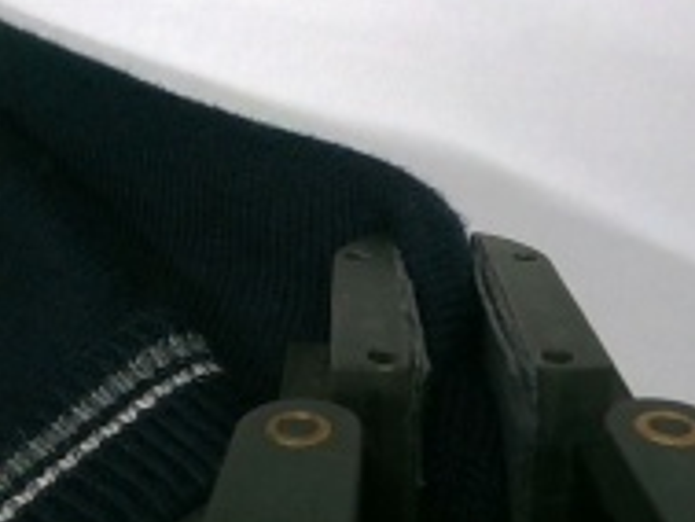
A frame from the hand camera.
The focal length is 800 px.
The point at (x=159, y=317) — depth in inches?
4.8
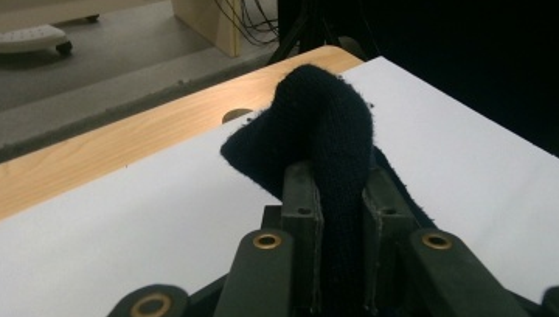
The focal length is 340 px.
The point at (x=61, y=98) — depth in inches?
54.7
